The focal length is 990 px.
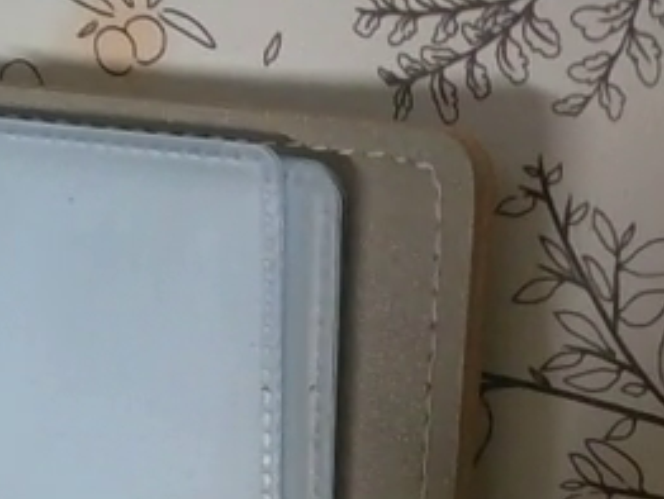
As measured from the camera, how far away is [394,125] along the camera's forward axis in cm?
9.7

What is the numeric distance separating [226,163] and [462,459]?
3.7cm

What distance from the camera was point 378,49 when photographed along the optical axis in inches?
3.84

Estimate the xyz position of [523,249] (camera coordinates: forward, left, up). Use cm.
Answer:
(9.3, -1.8, 0.0)

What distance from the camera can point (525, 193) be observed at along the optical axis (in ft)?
0.30

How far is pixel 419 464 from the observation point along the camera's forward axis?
0.319ft

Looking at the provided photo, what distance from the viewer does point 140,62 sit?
0.11m

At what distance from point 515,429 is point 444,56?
3.7cm

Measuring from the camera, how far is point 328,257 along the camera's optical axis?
96 millimetres

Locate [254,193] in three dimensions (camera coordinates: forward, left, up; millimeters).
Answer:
(98, 7, 5)

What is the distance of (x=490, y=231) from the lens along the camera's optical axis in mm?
94

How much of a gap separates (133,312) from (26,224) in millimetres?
15

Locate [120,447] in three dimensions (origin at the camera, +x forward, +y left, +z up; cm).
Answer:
(10.9, 2.2, -2.1)

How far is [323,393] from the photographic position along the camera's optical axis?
9.8 centimetres

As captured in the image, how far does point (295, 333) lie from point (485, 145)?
2.6cm

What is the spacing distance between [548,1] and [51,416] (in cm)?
6.8

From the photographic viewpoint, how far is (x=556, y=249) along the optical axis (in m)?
0.09
